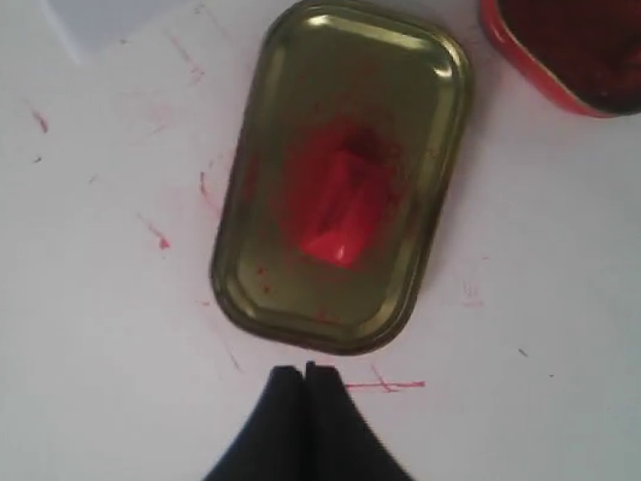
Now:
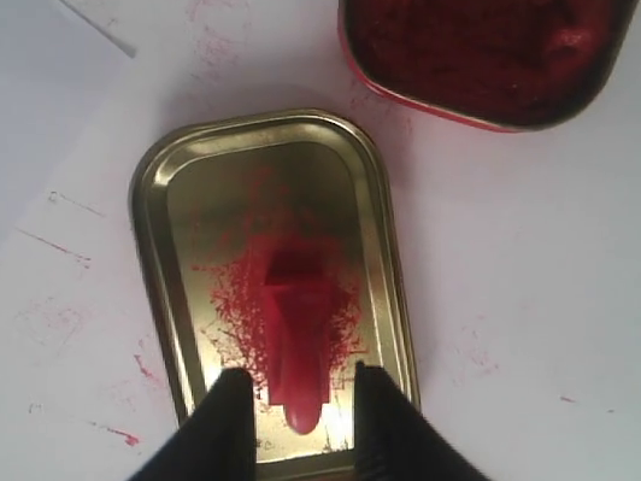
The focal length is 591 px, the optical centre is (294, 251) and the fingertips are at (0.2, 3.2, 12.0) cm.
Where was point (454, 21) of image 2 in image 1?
[574, 10]
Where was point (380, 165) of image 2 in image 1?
[466, 100]
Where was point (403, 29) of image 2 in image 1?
[534, 3]
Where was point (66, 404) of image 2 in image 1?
[124, 190]
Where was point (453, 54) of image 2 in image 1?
[563, 34]
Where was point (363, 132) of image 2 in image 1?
[466, 66]
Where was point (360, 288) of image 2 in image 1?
[405, 195]
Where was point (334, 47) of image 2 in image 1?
out of view
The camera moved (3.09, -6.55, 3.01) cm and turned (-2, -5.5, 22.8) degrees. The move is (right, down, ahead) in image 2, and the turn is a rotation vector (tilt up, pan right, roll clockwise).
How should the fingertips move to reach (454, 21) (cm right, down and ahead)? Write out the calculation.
Match in image 1: (574, 10)
Lens distortion: small
Without the rotation = (574, 10) rotated by (2, 5.5, -22.8) degrees = (522, -133)
Disparity in y = -133 - 21 = -154 px
Pixels from centre = -133 - 251 = -384 px
Depth = (focal length * move down - pixels from centre * move ahead) / disparity = (591 * (-6.55) - (-384) * 3.01) / (-154) = (-3871.05 - (-1155.84)) / (-154) = -2715.21 / (-154) = 17.6 cm
Right of the camera = (x - centre x) * depth / focal length = (454 - 294) * 17.6 / 591 = 4.8 cm
Down from the camera = (y - centre y) * depth / focal length = (21 - 251) * 17.6 / 591 = -6.8 cm
Offset = (right, down, depth) - fingertips = (4.8, -6.8, 17.6) - (0.2, 3.2, 12.0) = (4.6, -10.0, 5.6) cm
Is that point where the fingertips would close? no
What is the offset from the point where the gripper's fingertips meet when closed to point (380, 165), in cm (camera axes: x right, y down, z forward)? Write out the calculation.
Match in image 1: (466, 100)
Lens distortion: small
Without the rotation = (466, 100) rotated by (2, 5.5, -22.8) degrees = (450, 5)
Disparity in y = 5 - 165 = -160 px
Pixels from centre = 5 - 251 = -246 px
Depth = (focal length * move down - pixels from centre * move ahead) / disparity = (591 * (-6.55) - (-246) * 3.01) / (-160) = (-3871.05 - (-740.46)) / (-160) = -3130.59 / (-160) = 19.6 cm
Right of the camera = (x - centre x) * depth / focal length = (380 - 294) * 19.6 / 591 = 2.9 cm
Down from the camera = (y - centre y) * depth / focal length = (165 - 251) * 19.6 / 591 = -2.9 cm
Offset = (right, down, depth) - fingertips = (2.9, -2.9, 19.6) - (0.2, 3.2, 12.0) = (2.7, -6.1, 7.6) cm
Is that point where the fingertips would close? no
